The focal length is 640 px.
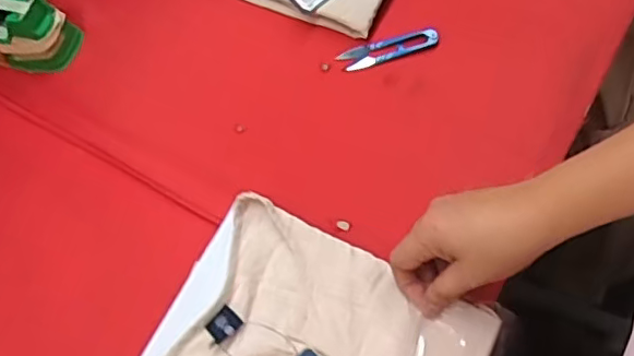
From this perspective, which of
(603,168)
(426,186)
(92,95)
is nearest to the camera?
(603,168)

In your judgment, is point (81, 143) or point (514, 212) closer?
point (514, 212)

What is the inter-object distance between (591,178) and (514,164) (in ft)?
0.550

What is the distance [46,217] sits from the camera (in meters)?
0.639

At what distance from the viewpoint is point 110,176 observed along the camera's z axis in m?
0.633

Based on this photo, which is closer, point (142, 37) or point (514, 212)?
point (514, 212)

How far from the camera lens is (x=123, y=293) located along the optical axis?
619 millimetres

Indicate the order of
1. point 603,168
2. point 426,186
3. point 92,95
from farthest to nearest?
point 92,95 > point 426,186 > point 603,168

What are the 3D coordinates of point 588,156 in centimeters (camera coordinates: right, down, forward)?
(19.4, -1.5, 43.5)

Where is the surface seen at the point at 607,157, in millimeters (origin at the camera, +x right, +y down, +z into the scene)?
(202, -14, 424)

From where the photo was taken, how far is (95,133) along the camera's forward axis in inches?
25.66

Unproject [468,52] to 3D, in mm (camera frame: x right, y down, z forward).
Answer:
(157, -129, 647)

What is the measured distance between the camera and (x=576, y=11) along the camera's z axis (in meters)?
0.672

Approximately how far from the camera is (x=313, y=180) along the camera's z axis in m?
0.610

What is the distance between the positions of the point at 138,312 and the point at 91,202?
4.45 inches

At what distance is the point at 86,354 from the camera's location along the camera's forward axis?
1.986ft

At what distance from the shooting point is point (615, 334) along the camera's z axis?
127.2cm

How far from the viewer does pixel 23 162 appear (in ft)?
2.135

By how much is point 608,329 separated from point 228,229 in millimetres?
969

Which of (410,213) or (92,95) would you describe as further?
(92,95)

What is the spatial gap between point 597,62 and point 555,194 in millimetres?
273

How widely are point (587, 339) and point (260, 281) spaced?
1.017 metres

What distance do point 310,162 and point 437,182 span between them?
122mm
